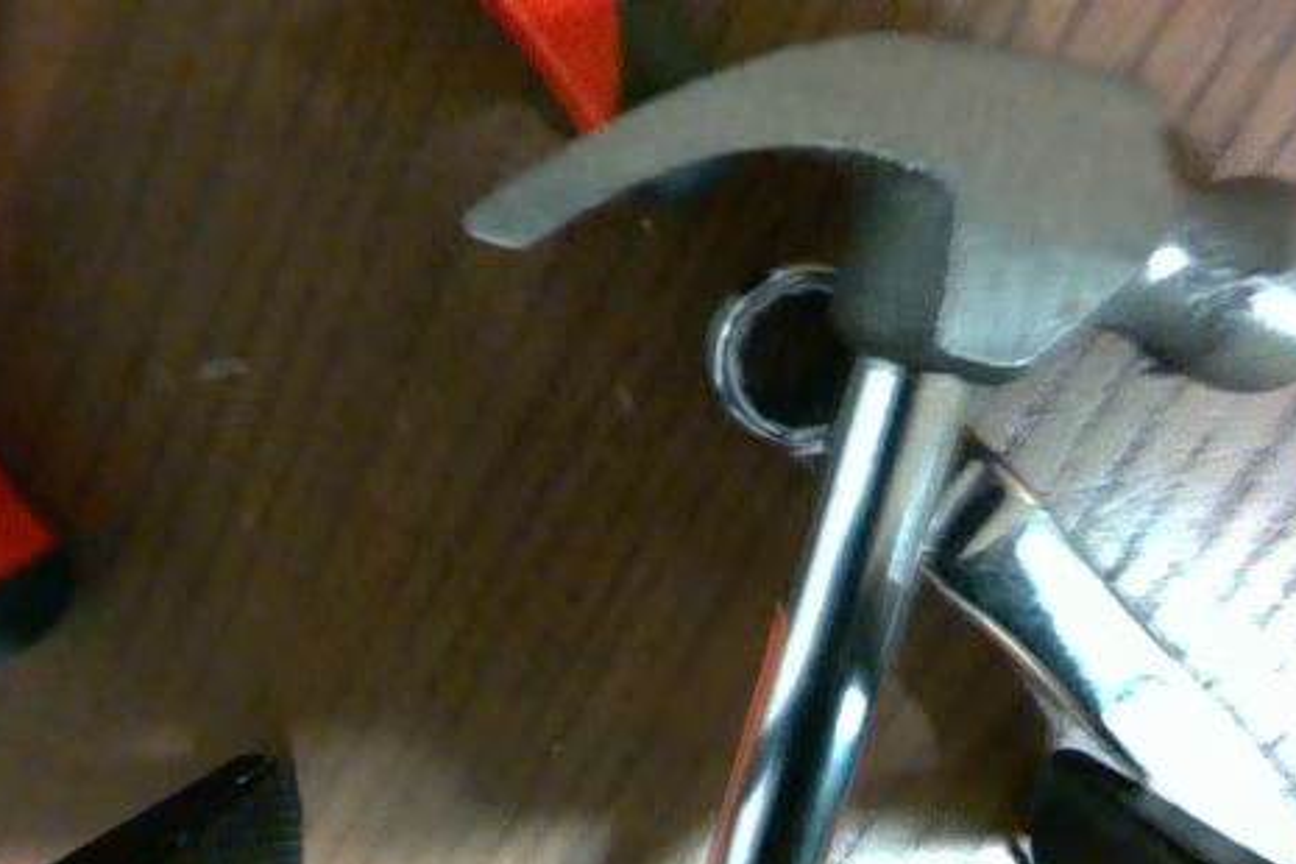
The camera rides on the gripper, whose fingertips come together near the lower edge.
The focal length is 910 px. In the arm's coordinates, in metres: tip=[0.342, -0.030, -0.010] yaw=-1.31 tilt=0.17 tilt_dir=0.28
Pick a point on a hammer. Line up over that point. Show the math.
Hammer: at (1035, 235)
Spot straight below the gripper: (645, 812)
Error right in the picture ~ 0.027 m
Error up in the picture ~ 0.060 m
Picture right, in the arm's axes = (cos(yaw), sin(yaw)) = (cos(-1.31), sin(-1.31)) = (0.258, -0.966)
Picture up, in the arm's axes = (-sin(yaw), cos(yaw)) = (0.966, 0.258)
Move = error right * picture right + error up * picture up = 0.027 * (0.258, -0.966) + 0.060 * (0.966, 0.258) = (0.065, -0.011) m
Target = tip + move = (0.342, -0.030) + (0.065, -0.011) = (0.407, -0.041) m
Distance to move = sqrt(0.065**2 + (-0.011)**2) = 0.066 m
Already lined up (within 0.02 m)? 0.066 >= 0.02, so no
